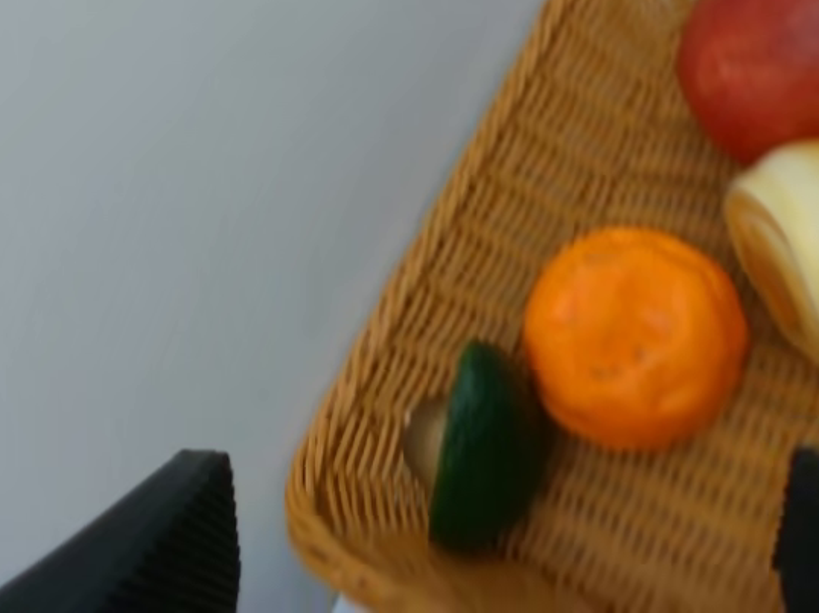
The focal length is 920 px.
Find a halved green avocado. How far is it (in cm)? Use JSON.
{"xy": [480, 447], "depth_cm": 27.9}
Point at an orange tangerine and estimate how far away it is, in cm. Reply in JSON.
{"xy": [635, 335], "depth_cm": 28.4}
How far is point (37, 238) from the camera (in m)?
0.262
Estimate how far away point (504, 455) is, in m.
0.287
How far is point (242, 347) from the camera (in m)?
0.317
